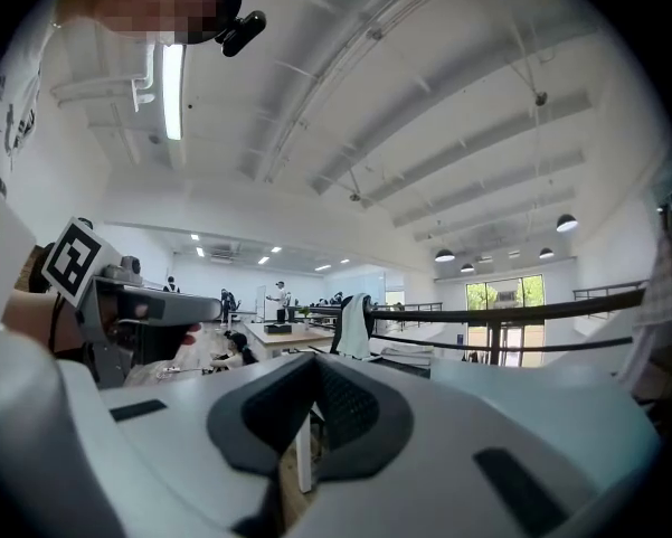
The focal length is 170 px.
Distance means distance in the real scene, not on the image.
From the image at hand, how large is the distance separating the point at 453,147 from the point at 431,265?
4.67 m

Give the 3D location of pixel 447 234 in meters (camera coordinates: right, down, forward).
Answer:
(3.783, -1.172, 5.151)

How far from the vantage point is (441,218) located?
4.66 metres

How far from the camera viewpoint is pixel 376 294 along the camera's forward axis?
587.2 cm

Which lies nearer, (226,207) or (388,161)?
(226,207)

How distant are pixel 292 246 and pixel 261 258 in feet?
8.94

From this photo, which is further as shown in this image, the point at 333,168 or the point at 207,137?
the point at 333,168

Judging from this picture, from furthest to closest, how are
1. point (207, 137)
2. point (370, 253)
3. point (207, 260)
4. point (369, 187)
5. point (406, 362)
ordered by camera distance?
1. point (207, 260)
2. point (370, 253)
3. point (369, 187)
4. point (207, 137)
5. point (406, 362)

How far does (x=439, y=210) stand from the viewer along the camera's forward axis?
13.903 feet

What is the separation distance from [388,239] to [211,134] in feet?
16.45

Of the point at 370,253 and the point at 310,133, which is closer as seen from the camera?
the point at 310,133

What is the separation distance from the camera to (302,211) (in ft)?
11.87

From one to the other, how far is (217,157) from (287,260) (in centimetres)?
387.8

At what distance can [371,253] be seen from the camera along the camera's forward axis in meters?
4.61

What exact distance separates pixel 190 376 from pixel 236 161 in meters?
3.66

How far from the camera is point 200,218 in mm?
2392

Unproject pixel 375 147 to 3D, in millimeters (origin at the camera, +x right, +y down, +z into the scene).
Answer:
(678, -2021, 2446)

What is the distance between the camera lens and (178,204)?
7.113 feet

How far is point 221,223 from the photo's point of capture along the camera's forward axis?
2.61 meters

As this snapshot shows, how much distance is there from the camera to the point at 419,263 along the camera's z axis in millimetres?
5902

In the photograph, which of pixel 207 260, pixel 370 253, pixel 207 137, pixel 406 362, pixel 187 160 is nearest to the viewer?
pixel 406 362

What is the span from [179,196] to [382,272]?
6101mm

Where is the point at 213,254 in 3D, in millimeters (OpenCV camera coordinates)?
(-4463, -554, 5236)
